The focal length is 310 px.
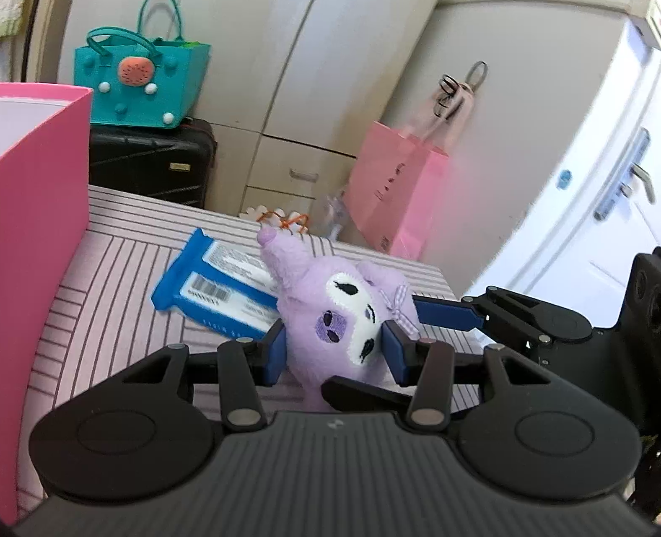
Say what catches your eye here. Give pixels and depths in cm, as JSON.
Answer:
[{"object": "gingham bow", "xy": [402, 311], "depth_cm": 17.7}, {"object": "barcode label", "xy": [210, 289], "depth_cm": 18.6}]

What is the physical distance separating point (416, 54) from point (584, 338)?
997 mm

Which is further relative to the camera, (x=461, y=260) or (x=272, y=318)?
(x=461, y=260)

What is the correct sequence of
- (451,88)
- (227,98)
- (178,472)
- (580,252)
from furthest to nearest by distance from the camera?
(227,98), (451,88), (580,252), (178,472)

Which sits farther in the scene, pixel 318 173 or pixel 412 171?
pixel 318 173

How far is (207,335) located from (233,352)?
3.95 inches

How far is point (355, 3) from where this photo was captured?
63.6 cm

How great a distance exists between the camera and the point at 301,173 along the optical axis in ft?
3.311

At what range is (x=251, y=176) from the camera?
0.963 m

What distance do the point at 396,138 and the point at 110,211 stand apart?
64.7 cm

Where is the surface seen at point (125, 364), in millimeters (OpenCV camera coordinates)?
(-116, 56, 143)

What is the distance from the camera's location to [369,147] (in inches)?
30.52

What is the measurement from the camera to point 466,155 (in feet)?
1.894

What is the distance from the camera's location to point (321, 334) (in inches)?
5.52

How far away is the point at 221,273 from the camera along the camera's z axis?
0.663ft

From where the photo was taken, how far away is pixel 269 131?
86.7 cm

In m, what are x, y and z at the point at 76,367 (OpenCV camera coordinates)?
(-0.142, 0.058, 0.125)

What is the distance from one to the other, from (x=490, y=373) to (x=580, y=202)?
53.9 cm
